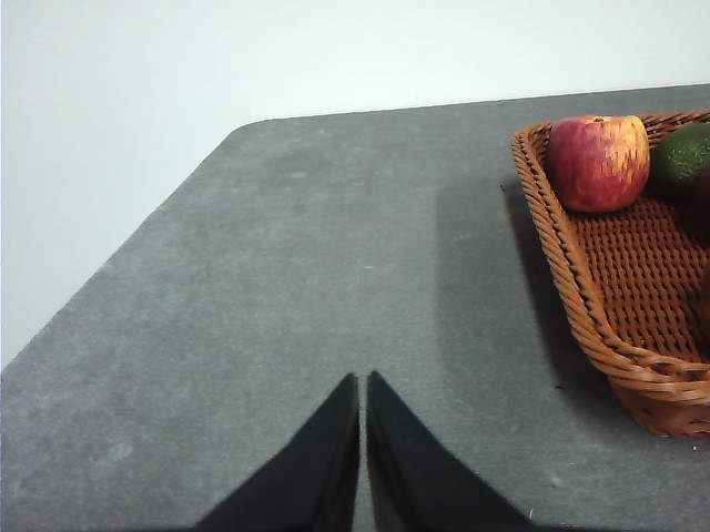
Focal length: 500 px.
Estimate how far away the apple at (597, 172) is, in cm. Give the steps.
True size ≈ 6.7 cm
Edge pixels: (597, 115), (597, 212)
Size in the image = 212 − 115 = 97 px
Depth = focal length × true size ÷ size in the image = 500 × 6.7 ÷ 97 = 34.5 cm
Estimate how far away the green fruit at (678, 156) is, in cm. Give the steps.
True size ≈ 5.3 cm
Edge pixels: (678, 128), (678, 200)
Size in the image = 200 − 128 = 72 px
Depth = focal length × true size ÷ size in the image = 500 × 5.3 ÷ 72 = 36.8 cm
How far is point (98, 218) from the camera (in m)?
0.839
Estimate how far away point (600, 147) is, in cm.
34.3
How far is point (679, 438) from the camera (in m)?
0.231
